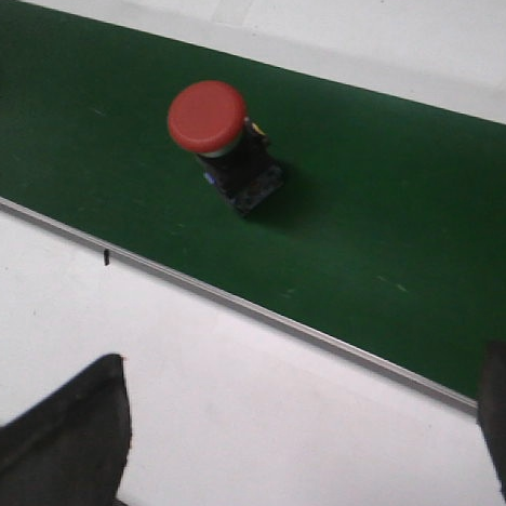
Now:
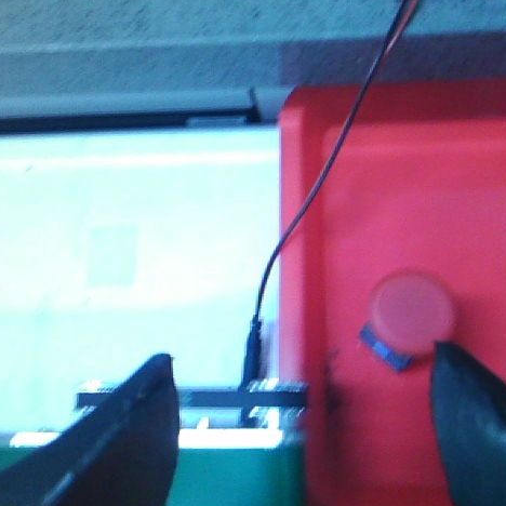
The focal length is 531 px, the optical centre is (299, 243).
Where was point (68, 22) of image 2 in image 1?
out of view
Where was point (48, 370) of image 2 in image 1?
hidden
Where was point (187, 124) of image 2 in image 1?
out of view
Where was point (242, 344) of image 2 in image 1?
out of view
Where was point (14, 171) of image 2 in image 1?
out of view
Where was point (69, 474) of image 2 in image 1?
on the gripper
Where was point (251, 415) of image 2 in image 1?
out of view
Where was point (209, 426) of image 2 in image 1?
out of view
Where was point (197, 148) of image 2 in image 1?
out of view
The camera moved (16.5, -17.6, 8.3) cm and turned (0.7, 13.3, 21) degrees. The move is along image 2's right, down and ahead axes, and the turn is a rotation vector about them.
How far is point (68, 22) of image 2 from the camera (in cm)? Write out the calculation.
In image 1: out of view, so can't triangulate
Depth ≈ 26.7 cm
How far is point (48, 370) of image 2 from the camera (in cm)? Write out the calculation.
In image 1: hidden, so can't triangulate
Depth ≈ 31.1 cm
